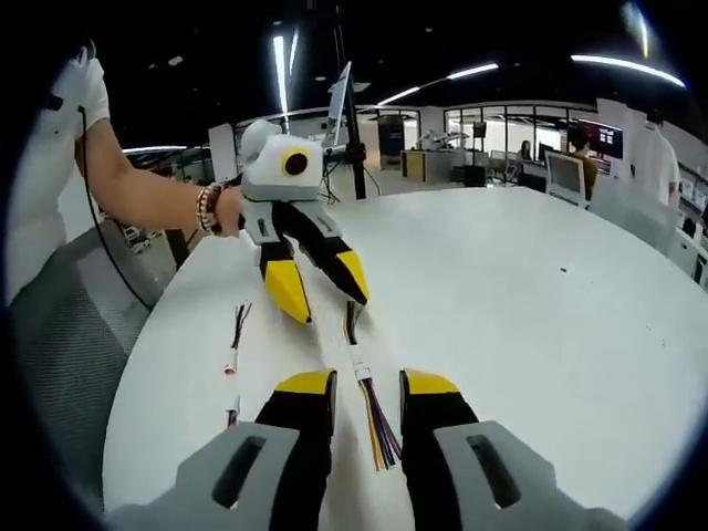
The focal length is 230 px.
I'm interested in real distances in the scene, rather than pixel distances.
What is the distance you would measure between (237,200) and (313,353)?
0.18m

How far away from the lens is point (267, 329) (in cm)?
21.5

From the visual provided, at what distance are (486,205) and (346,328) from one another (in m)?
0.52

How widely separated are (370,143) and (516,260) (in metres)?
6.00

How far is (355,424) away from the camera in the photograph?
129 millimetres

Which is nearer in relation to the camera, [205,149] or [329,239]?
[329,239]

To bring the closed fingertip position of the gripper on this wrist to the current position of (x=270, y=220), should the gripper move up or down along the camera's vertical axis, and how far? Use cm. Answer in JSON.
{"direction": "up", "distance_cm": 10.0}

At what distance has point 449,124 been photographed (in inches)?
203.34

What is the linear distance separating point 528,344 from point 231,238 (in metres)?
0.56

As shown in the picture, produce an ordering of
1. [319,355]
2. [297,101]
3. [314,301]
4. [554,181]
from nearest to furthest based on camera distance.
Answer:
[319,355], [314,301], [554,181], [297,101]

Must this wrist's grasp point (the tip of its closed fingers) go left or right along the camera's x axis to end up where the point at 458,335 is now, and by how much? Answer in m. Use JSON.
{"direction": "right", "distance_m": 0.072}

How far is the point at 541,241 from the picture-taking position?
336 mm

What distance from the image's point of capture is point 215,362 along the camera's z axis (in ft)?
0.57

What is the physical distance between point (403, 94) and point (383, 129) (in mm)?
1123

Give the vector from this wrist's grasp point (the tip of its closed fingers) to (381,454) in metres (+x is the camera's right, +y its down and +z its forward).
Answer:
(0.000, 0.056, -0.019)

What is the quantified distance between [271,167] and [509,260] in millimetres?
319

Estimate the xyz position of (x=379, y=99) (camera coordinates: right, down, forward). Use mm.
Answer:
(436, -4353, 4791)

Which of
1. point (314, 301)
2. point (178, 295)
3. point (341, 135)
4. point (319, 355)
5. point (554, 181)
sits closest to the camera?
point (319, 355)

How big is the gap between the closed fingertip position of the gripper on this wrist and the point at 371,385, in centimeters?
3.6

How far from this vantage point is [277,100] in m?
4.24

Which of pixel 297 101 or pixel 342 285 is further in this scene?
pixel 297 101

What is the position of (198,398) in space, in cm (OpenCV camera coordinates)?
(-13.8, 10.8, 13.8)

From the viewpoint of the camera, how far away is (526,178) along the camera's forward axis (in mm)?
3317

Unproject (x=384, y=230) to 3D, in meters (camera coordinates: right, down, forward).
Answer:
(0.038, -0.070, 0.412)

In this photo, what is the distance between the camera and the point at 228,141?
4628 mm

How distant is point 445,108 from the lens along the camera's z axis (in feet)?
16.34

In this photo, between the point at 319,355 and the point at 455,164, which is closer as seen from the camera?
the point at 319,355
